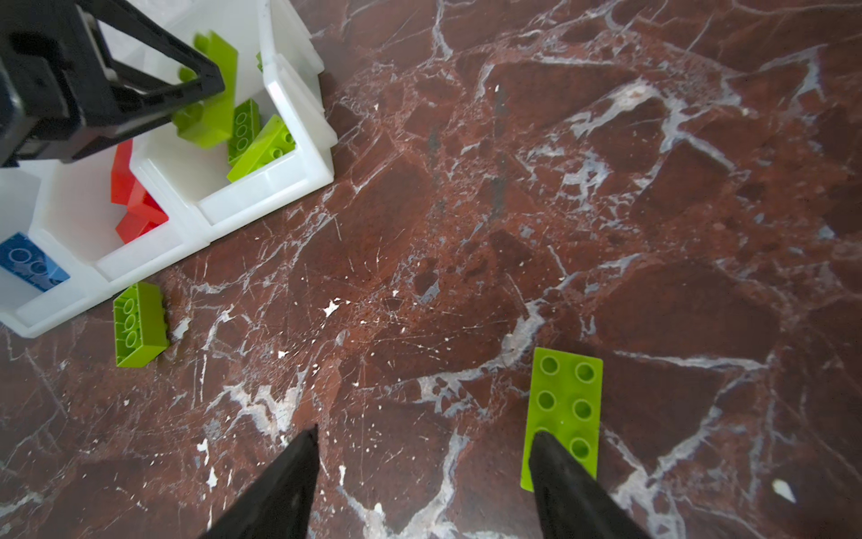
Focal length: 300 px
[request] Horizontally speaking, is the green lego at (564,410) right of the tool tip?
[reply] yes
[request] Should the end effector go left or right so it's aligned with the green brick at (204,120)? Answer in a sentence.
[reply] To reach the green brick at (204,120), the hand has to go left.
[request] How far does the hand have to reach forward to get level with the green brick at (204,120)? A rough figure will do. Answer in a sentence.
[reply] To be level with the green brick at (204,120), the gripper must still advance 0.17 m.
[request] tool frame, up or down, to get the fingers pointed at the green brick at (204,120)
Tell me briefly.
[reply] Move up.
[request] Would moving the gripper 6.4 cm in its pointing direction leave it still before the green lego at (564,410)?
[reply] no
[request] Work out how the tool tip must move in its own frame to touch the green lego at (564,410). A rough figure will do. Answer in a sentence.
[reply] Move the gripper 0.07 m to the right, 0.04 m down and 0.04 m forward.
